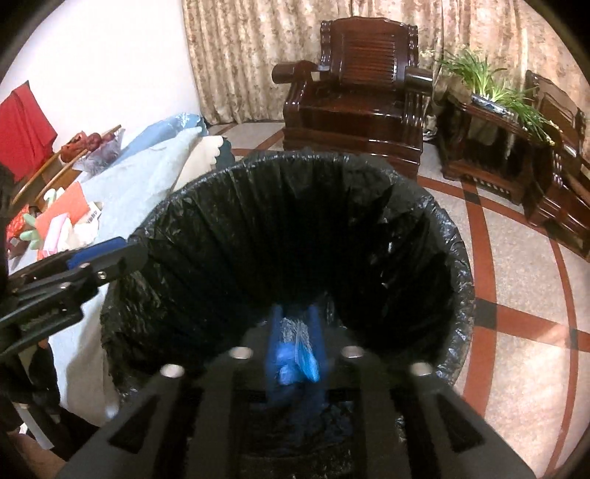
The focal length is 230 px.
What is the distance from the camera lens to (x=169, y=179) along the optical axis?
0.324m

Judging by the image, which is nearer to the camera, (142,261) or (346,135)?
(142,261)

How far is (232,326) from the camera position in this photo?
0.342m

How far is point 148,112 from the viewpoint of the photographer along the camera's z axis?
1538 millimetres

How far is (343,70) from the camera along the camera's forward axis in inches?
47.41

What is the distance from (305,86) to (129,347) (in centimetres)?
137.2

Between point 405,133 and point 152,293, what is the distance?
1.146 meters

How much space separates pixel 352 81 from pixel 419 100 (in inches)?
26.00

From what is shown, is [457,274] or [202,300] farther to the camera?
[202,300]

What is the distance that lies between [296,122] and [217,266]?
1102mm

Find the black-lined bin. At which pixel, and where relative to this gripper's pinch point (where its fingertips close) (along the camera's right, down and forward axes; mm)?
[280,236], offset (-22, -58, 208)

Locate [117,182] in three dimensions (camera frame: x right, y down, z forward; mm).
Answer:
(-424, -163, 403)

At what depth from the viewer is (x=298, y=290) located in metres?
0.391

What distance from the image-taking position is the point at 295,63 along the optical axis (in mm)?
915

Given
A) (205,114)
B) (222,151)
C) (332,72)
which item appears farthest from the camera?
(205,114)

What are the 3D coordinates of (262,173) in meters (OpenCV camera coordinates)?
(-0.043, -0.102, 0.283)

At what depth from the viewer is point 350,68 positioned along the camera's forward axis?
1178 mm

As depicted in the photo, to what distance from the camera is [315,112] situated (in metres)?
1.029
